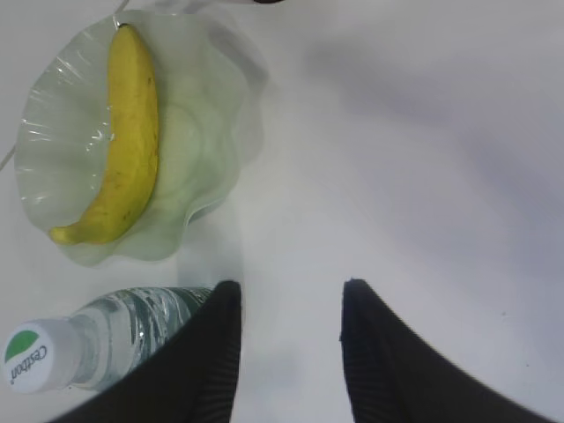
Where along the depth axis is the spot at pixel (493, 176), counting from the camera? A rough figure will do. 31 cm from the camera.
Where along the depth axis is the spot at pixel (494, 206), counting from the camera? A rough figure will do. 31 cm from the camera.
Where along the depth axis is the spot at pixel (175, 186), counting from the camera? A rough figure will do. 39 cm from the camera.
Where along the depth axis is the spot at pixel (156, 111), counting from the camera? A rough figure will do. 39 cm from the camera.
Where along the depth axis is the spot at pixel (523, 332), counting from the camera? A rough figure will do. 29 cm from the camera.
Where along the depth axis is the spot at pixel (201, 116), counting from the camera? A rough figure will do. 39 cm from the camera.
